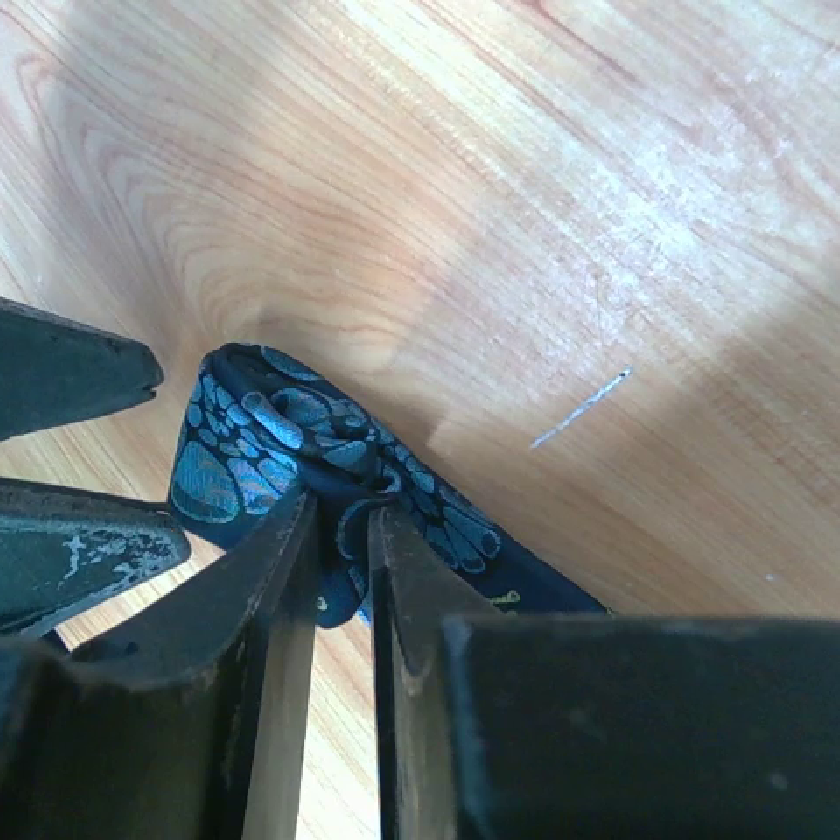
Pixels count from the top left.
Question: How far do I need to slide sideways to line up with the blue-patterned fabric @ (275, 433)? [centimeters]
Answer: Left 1.3 centimeters.

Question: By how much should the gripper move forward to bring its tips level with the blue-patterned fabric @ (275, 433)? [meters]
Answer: 0.007 meters.

